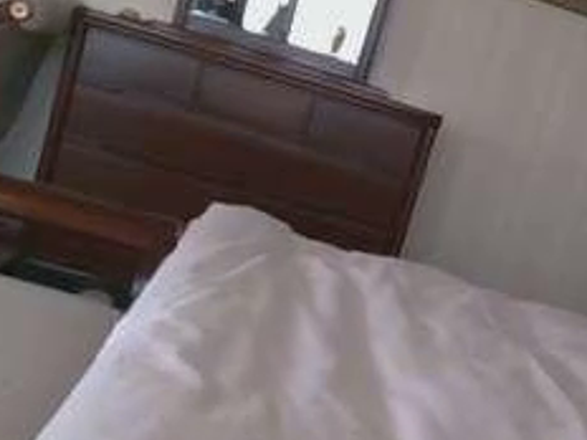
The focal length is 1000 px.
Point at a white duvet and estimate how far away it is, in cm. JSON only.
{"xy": [423, 415], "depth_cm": 90.9}
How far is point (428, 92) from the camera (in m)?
3.60
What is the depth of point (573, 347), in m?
1.48
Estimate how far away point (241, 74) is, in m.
3.00
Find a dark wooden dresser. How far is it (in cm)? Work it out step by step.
Pixel: (170, 120)
Edge pixels: (56, 94), (419, 184)
Size in the image = sqrt((419 - 56)**2 + (184 - 94)**2) = 374 px
True size ~ 112.3 cm
Distance from the camera = focal length * true size / size in the image = 1000 * 112.3 / 374 = 300.3 cm
